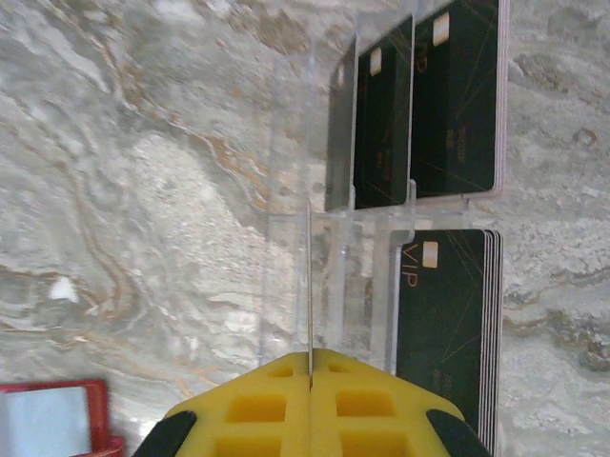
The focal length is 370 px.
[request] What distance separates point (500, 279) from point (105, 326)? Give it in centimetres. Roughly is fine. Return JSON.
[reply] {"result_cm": 26}
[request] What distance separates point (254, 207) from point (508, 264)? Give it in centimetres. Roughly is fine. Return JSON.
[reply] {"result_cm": 17}
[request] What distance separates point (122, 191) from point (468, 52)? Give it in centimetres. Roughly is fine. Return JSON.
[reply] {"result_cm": 23}
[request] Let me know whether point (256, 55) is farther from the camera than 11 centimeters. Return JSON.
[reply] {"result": true}
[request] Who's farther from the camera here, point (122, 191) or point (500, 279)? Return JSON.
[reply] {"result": "point (122, 191)"}
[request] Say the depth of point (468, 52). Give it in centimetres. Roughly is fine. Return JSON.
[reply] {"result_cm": 15}
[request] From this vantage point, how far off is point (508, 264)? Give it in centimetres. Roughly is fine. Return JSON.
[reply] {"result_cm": 24}
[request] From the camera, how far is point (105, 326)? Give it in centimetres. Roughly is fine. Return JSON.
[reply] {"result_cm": 26}
